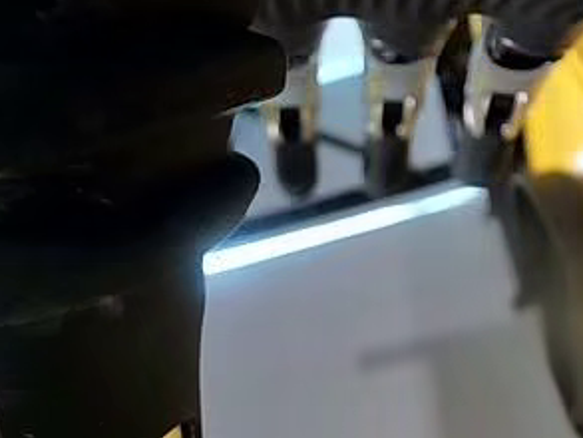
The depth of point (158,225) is 5.8 centimeters.
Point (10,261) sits 5.1 centimeters from the camera.
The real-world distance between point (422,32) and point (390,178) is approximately 7.6 centimeters.
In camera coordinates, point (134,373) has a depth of 6.0 centimeters.
